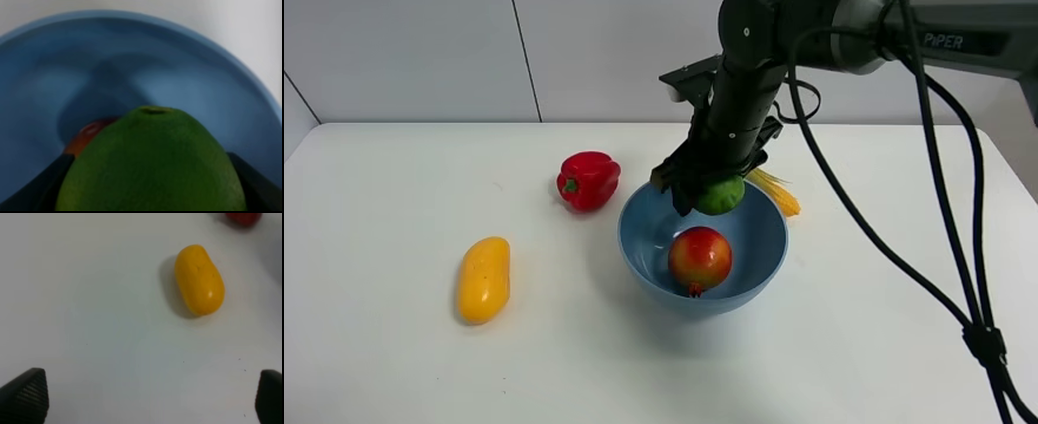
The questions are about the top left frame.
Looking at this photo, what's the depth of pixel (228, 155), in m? Maybe 0.115 m.
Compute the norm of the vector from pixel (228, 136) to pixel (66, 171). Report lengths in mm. Just about 119 mm.
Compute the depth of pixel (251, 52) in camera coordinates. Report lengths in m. 0.210 m.
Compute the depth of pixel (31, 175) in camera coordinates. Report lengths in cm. It's roughly 19.0 cm from the lens.
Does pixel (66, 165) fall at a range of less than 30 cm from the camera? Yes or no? Yes
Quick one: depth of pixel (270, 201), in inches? Roughly 3.2 in from the viewpoint.
